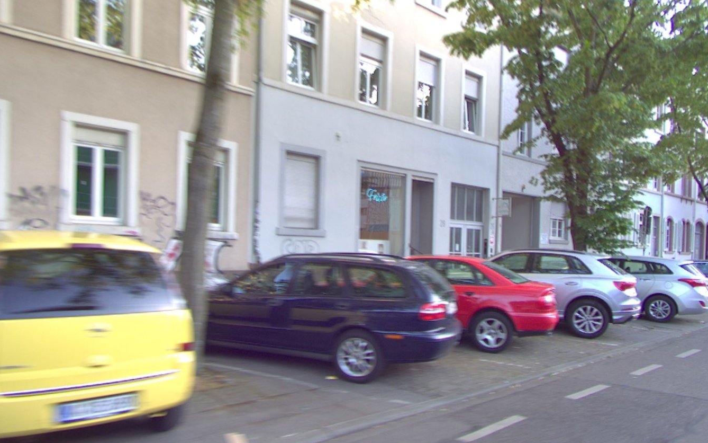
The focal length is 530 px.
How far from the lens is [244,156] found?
1159 centimetres

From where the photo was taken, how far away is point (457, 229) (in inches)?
761

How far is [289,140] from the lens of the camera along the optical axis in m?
12.5

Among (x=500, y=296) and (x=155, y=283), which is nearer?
(x=155, y=283)

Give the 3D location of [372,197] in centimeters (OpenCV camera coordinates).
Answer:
(64, -79, 1890)

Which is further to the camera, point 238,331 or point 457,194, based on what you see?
point 457,194

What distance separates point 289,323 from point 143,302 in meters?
2.73

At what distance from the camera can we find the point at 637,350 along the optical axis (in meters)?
8.83

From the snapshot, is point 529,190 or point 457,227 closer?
point 457,227

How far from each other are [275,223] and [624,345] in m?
7.37

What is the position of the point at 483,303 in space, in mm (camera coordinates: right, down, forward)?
(2010, 1240, 8265)

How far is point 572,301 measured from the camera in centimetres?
1037

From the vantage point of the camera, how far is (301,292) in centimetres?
652

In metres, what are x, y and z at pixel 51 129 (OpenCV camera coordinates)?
(-5.24, -1.54, 8.89)

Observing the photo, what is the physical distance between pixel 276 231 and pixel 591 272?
21.8 ft

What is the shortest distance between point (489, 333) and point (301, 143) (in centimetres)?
656

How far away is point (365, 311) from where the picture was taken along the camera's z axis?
20.0 ft

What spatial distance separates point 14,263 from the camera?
335cm

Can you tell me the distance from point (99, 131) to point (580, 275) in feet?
31.8

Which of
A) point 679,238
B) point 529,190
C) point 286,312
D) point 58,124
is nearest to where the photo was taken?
point 286,312

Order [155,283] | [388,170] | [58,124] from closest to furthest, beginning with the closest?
[155,283]
[58,124]
[388,170]

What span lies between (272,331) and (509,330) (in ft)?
12.3

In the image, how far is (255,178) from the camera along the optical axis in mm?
11795
